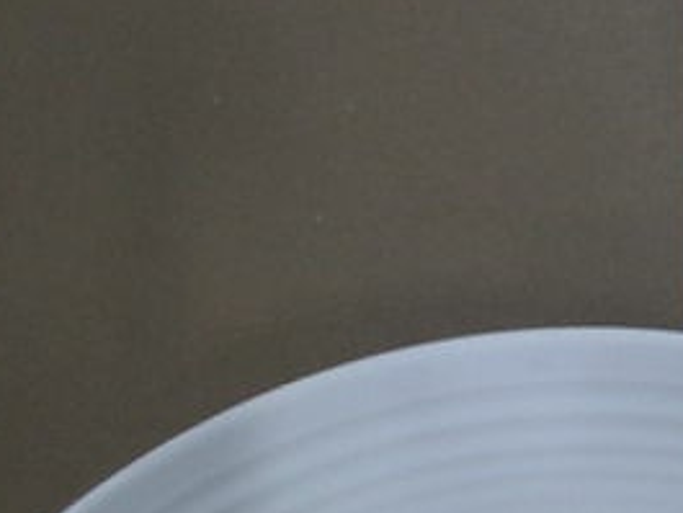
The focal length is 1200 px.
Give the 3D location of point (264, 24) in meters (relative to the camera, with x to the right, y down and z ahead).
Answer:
(-0.013, -0.040, 0.219)

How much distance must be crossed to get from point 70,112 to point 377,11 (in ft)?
0.183

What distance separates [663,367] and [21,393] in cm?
10.6

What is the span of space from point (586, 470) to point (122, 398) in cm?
8.2

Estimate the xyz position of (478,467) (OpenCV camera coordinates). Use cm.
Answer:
(1.8, 2.8, 15.6)

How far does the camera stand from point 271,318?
202 millimetres

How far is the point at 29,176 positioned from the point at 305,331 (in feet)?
0.181

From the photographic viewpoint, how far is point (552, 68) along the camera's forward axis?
21.2 centimetres

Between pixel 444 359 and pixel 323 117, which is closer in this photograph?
pixel 444 359

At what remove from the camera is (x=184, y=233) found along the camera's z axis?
0.683 feet

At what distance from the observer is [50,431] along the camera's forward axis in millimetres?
199

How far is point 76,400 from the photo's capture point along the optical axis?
0.657 feet

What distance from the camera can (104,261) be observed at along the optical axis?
0.682 ft

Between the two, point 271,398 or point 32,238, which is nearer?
point 271,398

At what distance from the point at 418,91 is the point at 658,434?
3.26 inches

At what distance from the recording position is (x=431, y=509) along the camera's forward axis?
15.6cm

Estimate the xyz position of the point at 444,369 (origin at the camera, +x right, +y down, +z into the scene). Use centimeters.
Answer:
(1.4, 1.5, 15.7)

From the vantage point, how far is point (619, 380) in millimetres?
155

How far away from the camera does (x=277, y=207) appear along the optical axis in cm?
20.8

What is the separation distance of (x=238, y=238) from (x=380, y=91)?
0.117 ft
